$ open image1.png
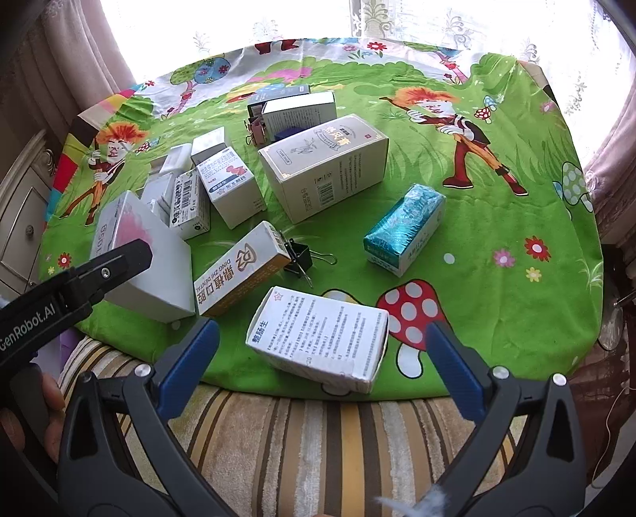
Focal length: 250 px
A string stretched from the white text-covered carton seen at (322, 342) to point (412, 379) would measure 6.9 cm.
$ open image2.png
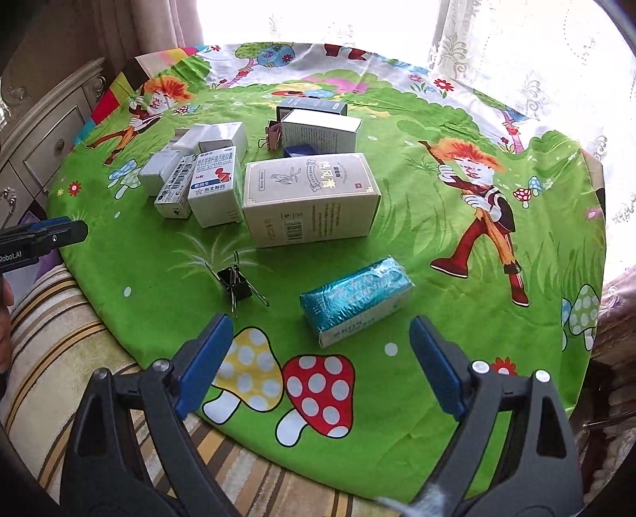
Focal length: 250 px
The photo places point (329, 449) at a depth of 11.3 cm.
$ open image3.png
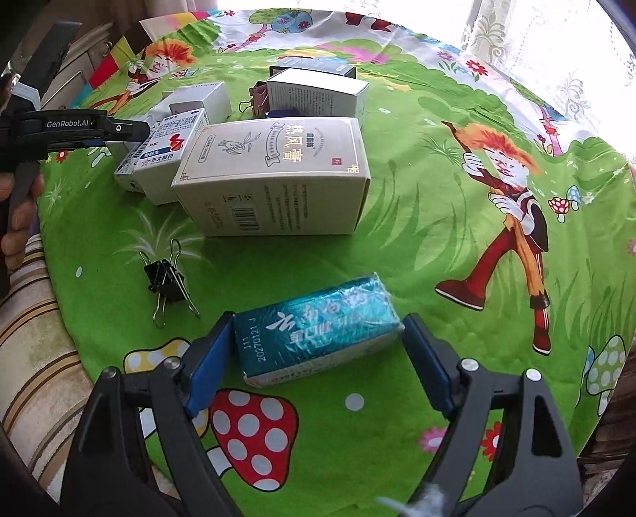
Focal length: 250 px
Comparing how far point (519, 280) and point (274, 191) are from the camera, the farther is point (519, 280).
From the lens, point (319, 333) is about 9.4 cm away.
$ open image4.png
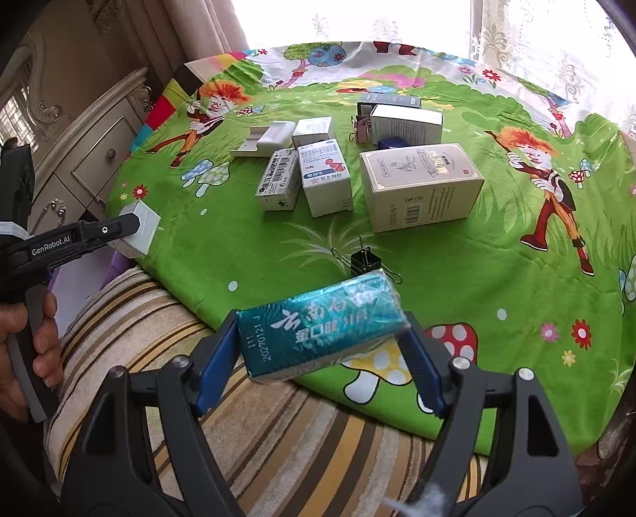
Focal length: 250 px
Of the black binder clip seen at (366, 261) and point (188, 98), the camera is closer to the black binder clip seen at (366, 261).
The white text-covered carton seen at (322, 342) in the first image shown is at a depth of 11.2 cm.
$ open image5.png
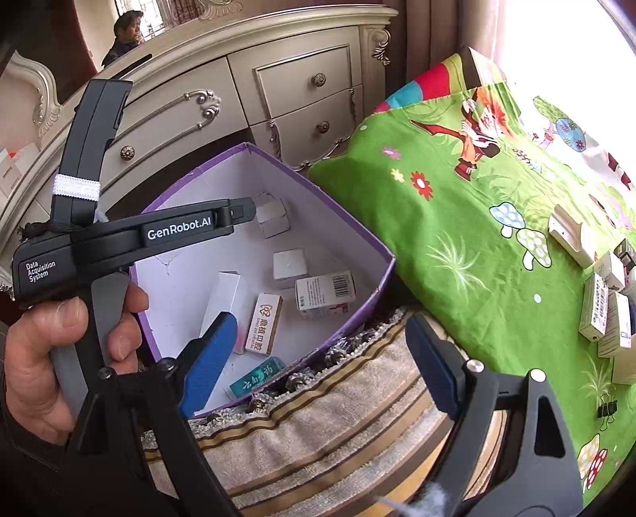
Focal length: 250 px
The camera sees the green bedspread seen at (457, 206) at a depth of 23.6 cm.
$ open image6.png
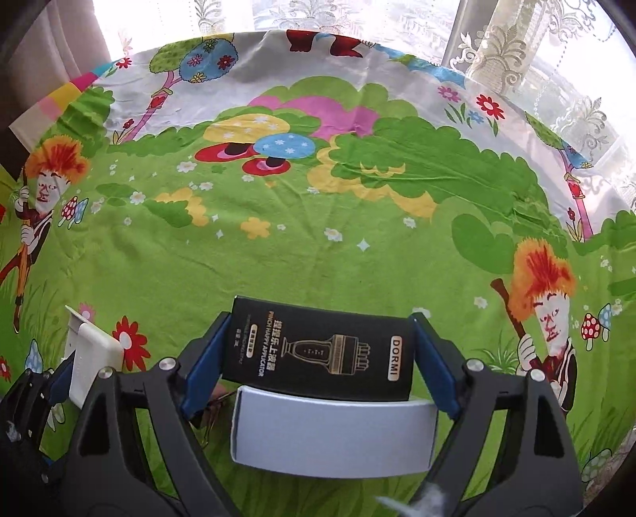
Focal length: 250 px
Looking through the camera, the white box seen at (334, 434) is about 6.8 cm away.
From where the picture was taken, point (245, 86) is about 25.0 cm away.
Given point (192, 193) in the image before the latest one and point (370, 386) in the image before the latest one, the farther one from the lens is point (192, 193) in the image before the latest one.
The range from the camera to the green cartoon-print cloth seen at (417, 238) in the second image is 20.6 cm.
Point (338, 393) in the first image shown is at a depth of 12.8 cm.
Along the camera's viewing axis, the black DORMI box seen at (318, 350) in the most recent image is 9.2 cm out.
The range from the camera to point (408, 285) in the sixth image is 14.8 cm.
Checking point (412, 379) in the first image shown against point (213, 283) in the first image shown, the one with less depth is point (412, 379) in the first image shown.
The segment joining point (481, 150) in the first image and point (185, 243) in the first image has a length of 34.4 cm.
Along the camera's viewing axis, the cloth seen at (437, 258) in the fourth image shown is 18.6 cm out.
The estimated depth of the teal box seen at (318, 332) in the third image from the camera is 9.4 cm.
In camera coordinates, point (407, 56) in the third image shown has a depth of 30.5 cm.
